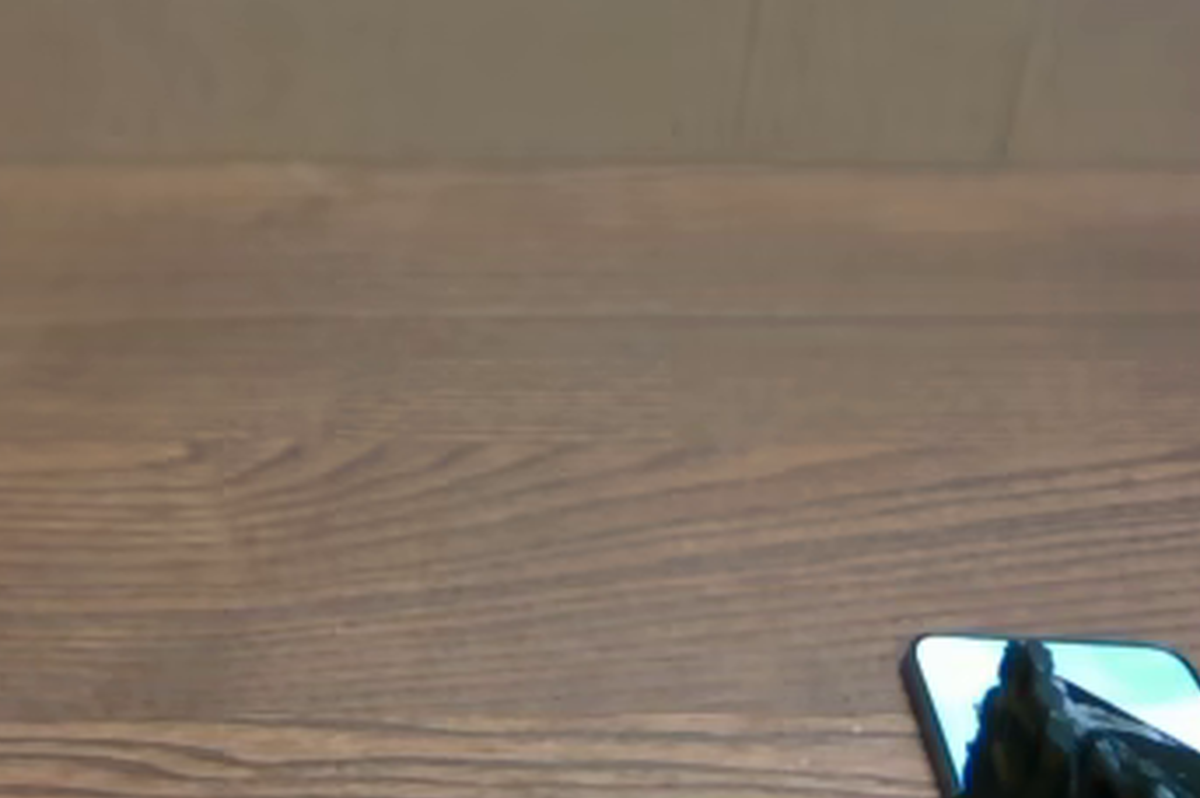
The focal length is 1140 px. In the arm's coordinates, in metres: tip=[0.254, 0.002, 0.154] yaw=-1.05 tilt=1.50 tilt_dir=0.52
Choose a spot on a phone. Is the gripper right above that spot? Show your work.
Phone: pixel (1149, 691)
Going straight down, the gripper lands: below the image
Gap right in the image ≈ 0.186 m
Gap up in the image ≈ 0.143 m
Image right, in the arm's axes = (cos(yaw), sin(yaw)) = (cos(-1.05), sin(-1.05)) = (0.498, -0.867)
Image up, in the arm's axes = (-sin(yaw), cos(yaw)) = (0.867, 0.498)
Move = gap right · image right + gap up · image up = 0.186 · (0.498, -0.867) + 0.143 · (0.867, 0.498) = (0.217, -0.090) m
Target = tip + move = (0.254, 0.002) + (0.217, -0.090) = (0.471, -0.088) m
Length of the move = √(0.217² + (-0.090)²) = 0.235 m
Lined up (within 0.02 m)? 0.235 ≥ 0.02, so no
